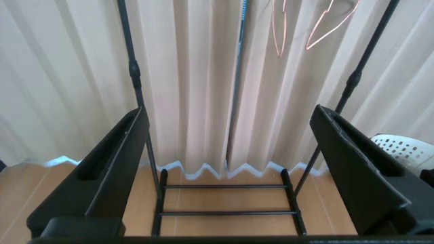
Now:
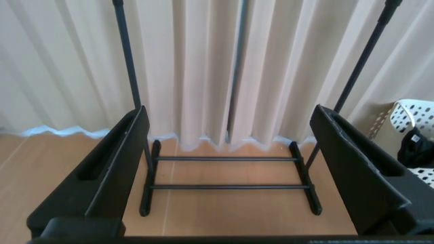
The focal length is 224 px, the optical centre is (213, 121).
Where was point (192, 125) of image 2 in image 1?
[195, 157]
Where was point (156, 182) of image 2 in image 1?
[165, 209]
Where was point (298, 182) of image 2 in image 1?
[287, 208]
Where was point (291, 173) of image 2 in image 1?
[281, 199]
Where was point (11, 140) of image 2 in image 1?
[37, 170]
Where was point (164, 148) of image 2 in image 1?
[170, 177]
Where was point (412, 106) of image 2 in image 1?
[387, 140]
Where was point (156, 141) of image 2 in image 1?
[164, 170]
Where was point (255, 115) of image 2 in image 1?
[250, 148]
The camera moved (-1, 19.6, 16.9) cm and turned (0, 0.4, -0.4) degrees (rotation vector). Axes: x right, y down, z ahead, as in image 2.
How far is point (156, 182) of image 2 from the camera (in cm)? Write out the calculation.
In image 1: (165, 209)
Lens distortion: small
Corrected for the turn = (165, 209) rotated by (0, -0.4, 0.4) degrees = (163, 209)
Shift in y = 209 - 182 = 27 px
Pixels from centre = 209 - 121 = 88 px
Depth = (focal length * move down - pixels from centre * move ahead) / shift = (224 * 19.6 - 88 * 16.9) / 27 = (4390.4 - 1487.2) / 27 = 2903.2 / 27 = 107.5 cm
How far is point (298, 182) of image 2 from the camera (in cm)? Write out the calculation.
In image 1: (287, 208)
Lens distortion: small
Corrected for the turn = (287, 208) rotated by (0, -0.4, 0.4) degrees = (285, 208)
Shift in y = 208 - 182 = 26 px
Pixels from centre = 208 - 121 = 87 px
Depth = (focal length * move down - pixels from centre * move ahead) / shift = (224 * 19.6 - 87 * 16.9) / 26 = (4390.4 - 1470.3) / 26 = 2920.1 / 26 = 112.3 cm
